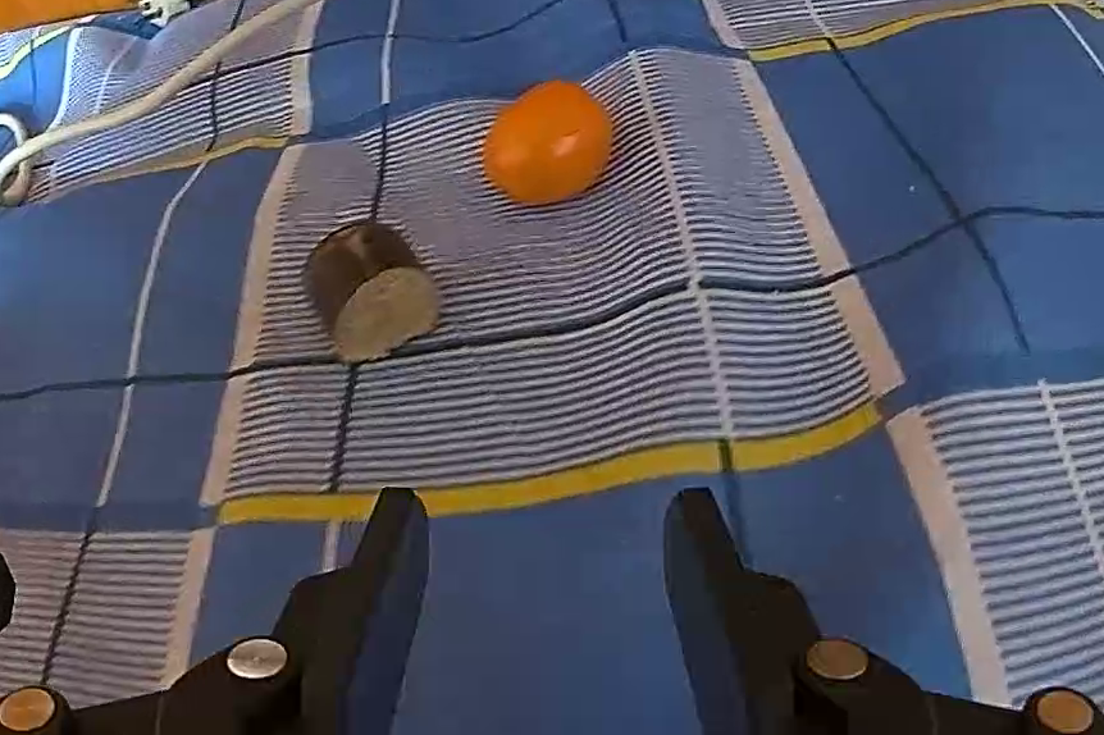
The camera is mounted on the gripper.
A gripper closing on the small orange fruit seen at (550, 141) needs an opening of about 3.9 cm.
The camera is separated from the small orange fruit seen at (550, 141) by 22.3 cm.
